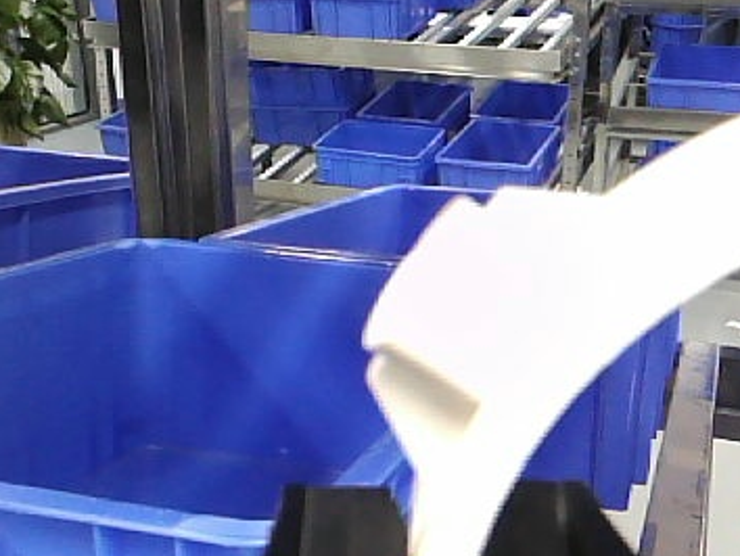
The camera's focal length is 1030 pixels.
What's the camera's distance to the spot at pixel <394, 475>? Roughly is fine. I'd say 37 cm.
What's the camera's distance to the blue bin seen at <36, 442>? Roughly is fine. I'd say 66 cm.
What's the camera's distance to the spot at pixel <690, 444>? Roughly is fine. I'd say 82 cm.
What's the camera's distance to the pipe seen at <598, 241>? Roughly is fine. I'd say 10 cm.
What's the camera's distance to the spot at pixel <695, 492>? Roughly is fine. I'd say 74 cm.
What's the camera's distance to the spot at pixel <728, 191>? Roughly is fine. I'd say 10 cm.
